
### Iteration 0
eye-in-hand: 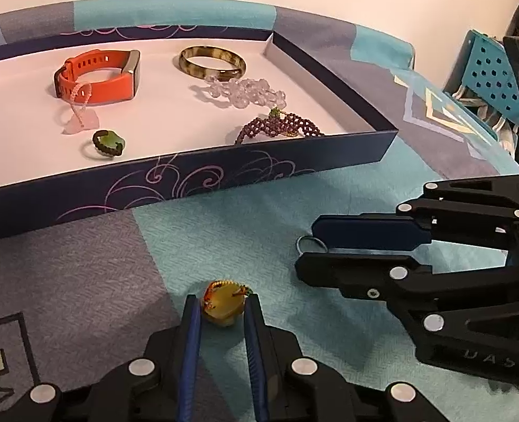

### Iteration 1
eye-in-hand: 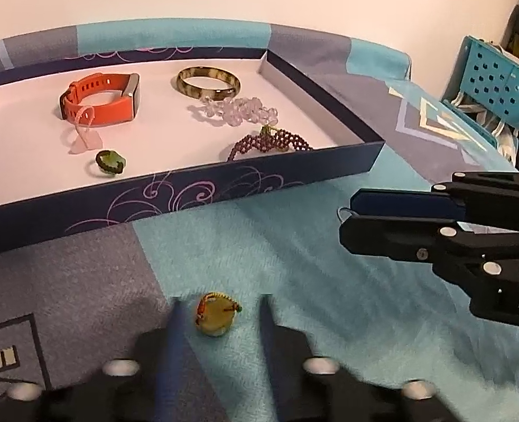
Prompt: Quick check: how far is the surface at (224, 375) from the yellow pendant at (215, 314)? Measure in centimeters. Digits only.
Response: 2.7

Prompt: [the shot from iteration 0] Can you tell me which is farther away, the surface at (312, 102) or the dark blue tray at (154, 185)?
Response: surface at (312, 102)

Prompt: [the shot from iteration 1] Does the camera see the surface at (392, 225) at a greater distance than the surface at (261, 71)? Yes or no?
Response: No.

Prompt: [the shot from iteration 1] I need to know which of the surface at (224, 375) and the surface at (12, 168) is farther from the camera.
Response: surface at (12, 168)

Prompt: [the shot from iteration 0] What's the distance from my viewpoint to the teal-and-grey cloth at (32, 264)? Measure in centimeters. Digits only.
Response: 11.4

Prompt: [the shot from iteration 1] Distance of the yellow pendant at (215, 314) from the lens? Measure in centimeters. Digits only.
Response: 13.1

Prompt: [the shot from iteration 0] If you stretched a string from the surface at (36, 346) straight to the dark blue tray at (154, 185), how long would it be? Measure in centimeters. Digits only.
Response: 8.9

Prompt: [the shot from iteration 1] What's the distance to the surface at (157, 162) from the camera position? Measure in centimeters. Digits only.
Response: 20.2

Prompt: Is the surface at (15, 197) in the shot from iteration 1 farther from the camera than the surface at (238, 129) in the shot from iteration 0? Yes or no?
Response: No.

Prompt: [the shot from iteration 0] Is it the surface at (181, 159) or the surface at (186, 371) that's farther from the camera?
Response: surface at (181, 159)

